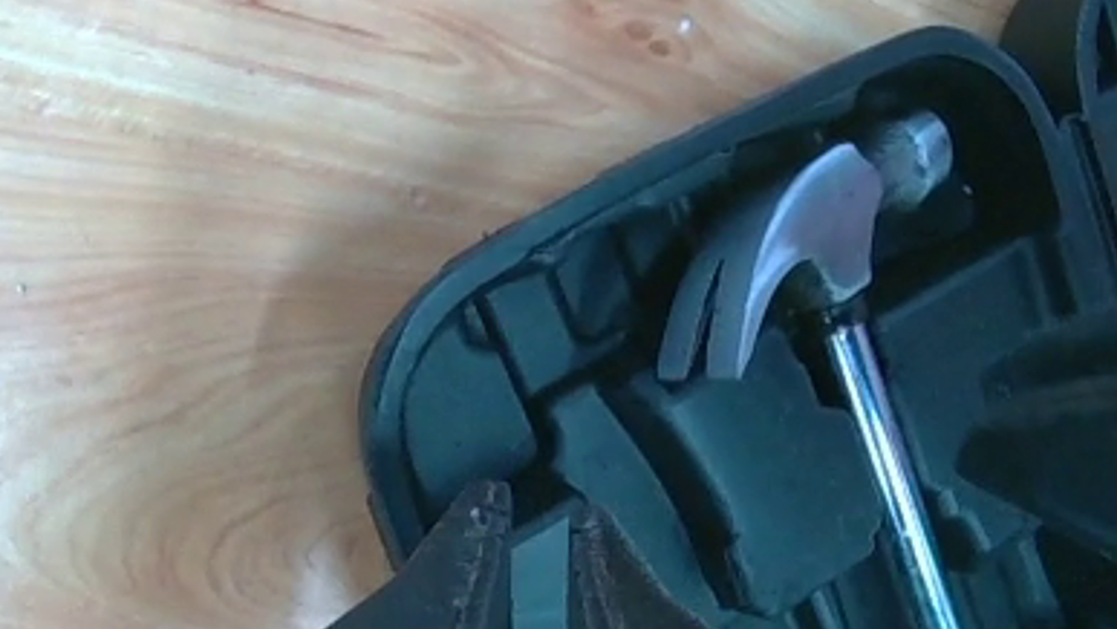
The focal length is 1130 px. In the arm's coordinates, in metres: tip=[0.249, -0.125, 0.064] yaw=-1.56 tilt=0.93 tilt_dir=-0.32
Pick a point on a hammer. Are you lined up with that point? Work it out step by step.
Hammer: at (800, 238)
Where the gripper would land if lowered straight down: (432, 489)
Offset right in the picture ≈ 0.055 m
Offset up in the picture ≈ 0.043 m
Picture right, in the arm's axes = (cos(yaw), sin(yaw)) = (cos(-1.56), sin(-1.56)) = (0.011, -1.000)
Picture up, in the arm's axes = (-sin(yaw), cos(yaw)) = (1.000, 0.011)
Move = offset right × picture right + offset up × picture up = 0.055 × (0.011, -1.000) + 0.043 × (1.000, 0.011) = (0.044, -0.055) m
New position = tip + move = (0.249, -0.125) + (0.044, -0.055) = (0.293, -0.180) m
Length of the move = √(0.044² + (-0.055)²) = 0.070 m
Lined up (within 0.02 m)? 0.070 ≥ 0.02, so no
